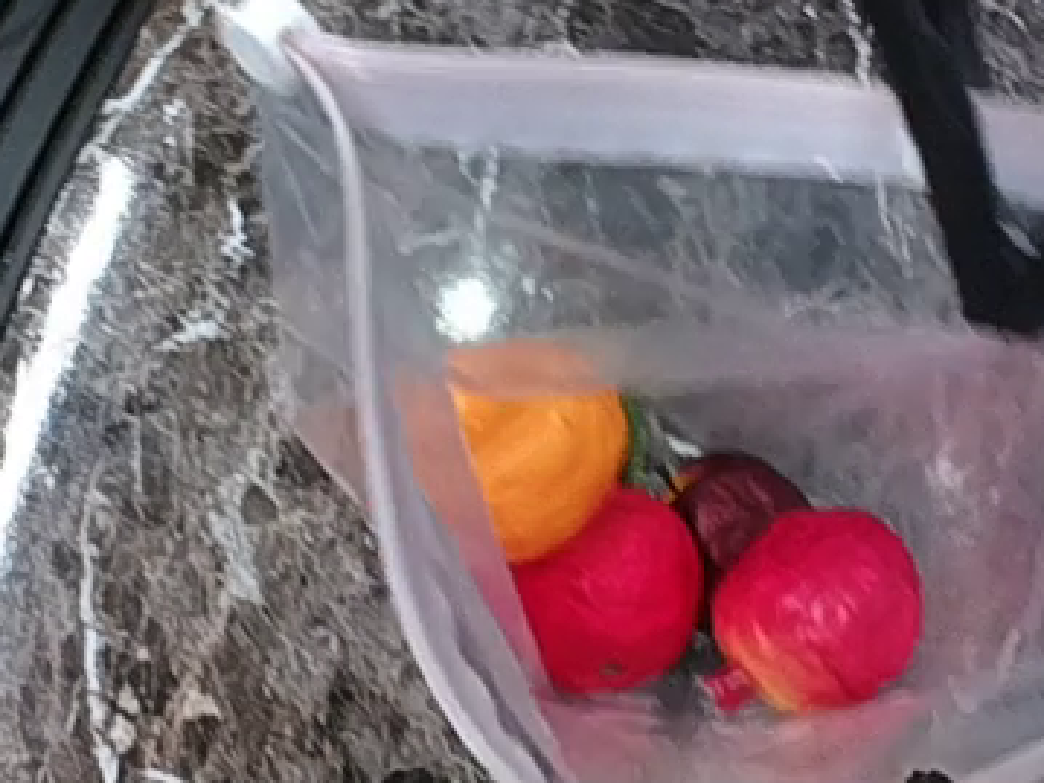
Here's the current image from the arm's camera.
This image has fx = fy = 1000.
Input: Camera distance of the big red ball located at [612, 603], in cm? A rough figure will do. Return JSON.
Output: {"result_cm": 32}
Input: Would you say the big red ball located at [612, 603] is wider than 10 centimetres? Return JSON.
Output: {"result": false}
